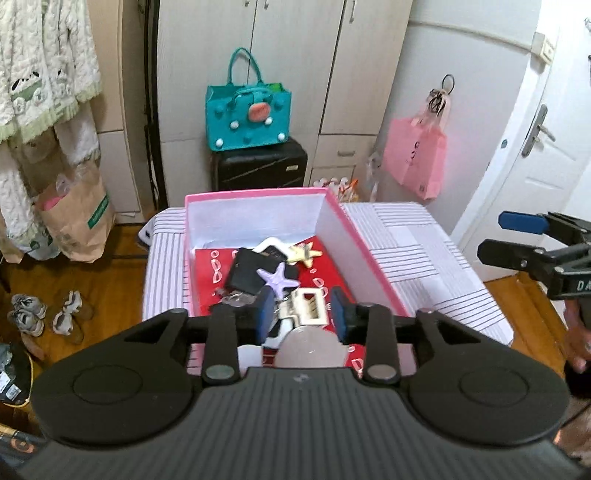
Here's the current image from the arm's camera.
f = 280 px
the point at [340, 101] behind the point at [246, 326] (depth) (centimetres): 106.4
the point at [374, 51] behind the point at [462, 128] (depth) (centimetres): 16.7
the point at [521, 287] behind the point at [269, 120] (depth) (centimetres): 47.2
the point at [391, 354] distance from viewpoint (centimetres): 6.6
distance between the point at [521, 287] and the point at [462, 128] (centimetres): 130.9
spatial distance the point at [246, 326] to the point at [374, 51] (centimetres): 129.7
